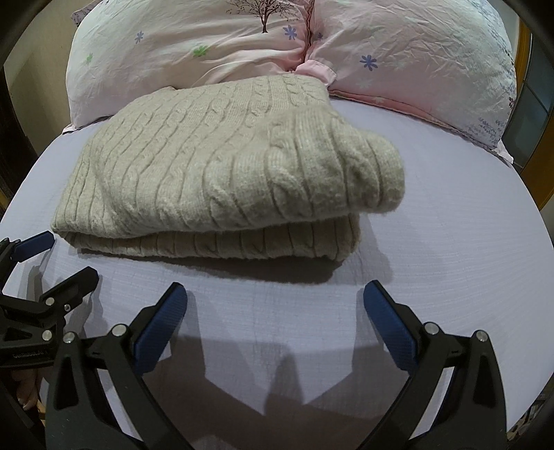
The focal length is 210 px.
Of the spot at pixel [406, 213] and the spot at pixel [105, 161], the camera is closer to the spot at pixel [105, 161].
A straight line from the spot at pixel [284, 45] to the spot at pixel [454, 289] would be 32.9 cm long.
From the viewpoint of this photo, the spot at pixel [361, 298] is 11.0 cm away.
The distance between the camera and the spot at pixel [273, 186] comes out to 6.9 cm.
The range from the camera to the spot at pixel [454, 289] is 10.8 cm.
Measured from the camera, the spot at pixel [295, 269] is 11.9 cm away.
